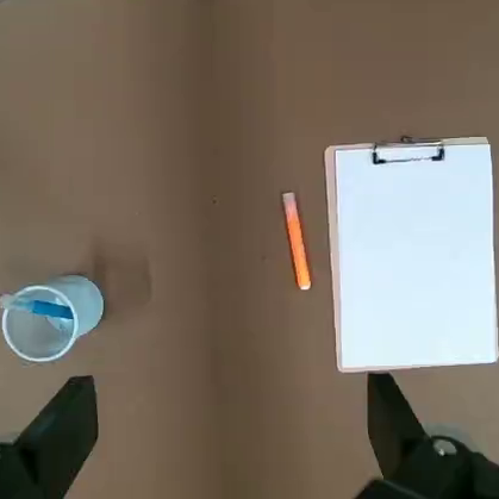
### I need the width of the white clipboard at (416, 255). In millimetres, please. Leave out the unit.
225

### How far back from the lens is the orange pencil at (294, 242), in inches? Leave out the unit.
24.6

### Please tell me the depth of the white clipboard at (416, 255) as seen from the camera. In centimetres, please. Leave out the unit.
62.8

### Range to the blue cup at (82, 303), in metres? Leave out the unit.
0.567

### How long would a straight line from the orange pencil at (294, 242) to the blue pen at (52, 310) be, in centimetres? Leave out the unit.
31.5

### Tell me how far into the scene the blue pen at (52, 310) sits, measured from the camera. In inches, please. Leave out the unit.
21.8

